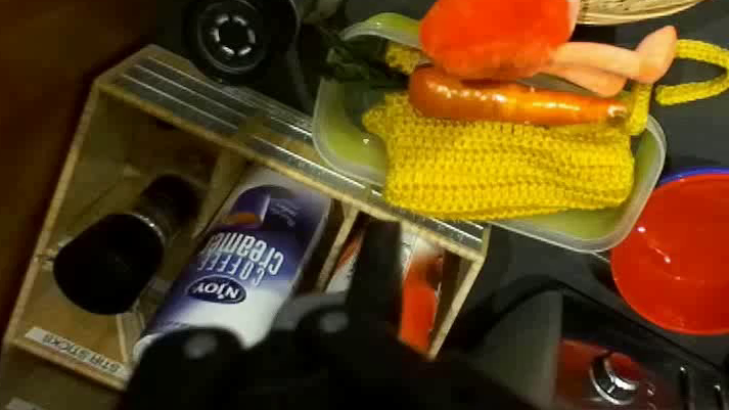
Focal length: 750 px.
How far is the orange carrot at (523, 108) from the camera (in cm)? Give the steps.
Real size ~ 12.1 cm
Opposite edges: (409, 87), (595, 122)
Apparent size = sqrt((595 - 409)**2 + (122 - 87)**2) = 189 px
Depth = focal length * real size / apparent size = 750 * 12.1 / 189 = 48.0 cm
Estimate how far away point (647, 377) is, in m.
0.586
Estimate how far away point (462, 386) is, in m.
0.093
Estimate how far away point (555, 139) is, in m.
0.505
